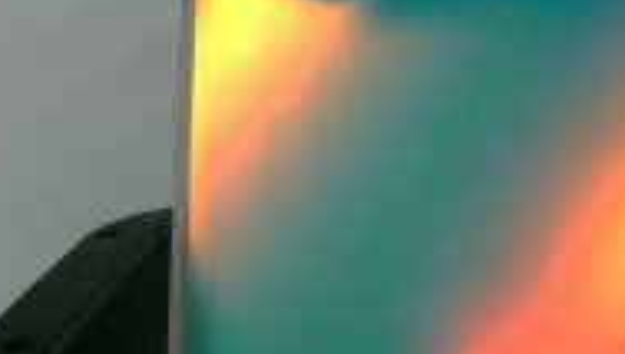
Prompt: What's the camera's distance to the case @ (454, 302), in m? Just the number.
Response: 0.084

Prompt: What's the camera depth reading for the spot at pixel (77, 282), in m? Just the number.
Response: 0.079

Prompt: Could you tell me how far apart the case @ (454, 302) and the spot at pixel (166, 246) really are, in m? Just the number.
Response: 0.035

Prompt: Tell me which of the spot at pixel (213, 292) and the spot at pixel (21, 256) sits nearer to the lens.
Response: spot at pixel (213, 292)

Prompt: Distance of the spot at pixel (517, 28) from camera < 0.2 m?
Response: Yep

